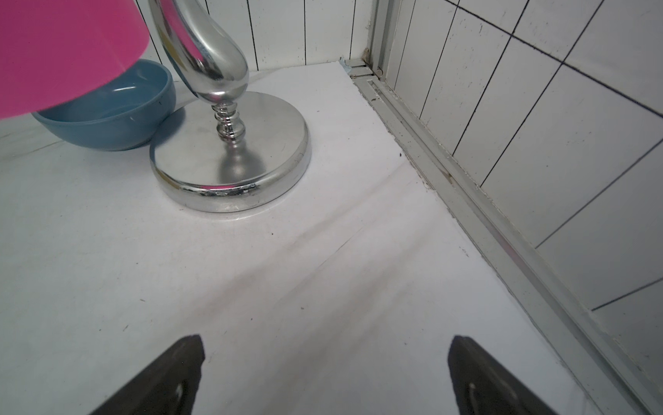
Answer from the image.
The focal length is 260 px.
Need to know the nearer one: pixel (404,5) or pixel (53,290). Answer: pixel (53,290)
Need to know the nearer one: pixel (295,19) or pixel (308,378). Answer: pixel (308,378)
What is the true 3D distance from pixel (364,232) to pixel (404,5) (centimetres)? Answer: 33.4 centimetres
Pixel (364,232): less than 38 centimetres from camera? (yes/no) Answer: yes
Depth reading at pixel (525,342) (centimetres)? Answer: 17.4 centimetres
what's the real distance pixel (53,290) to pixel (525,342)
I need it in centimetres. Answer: 31.7 centimetres
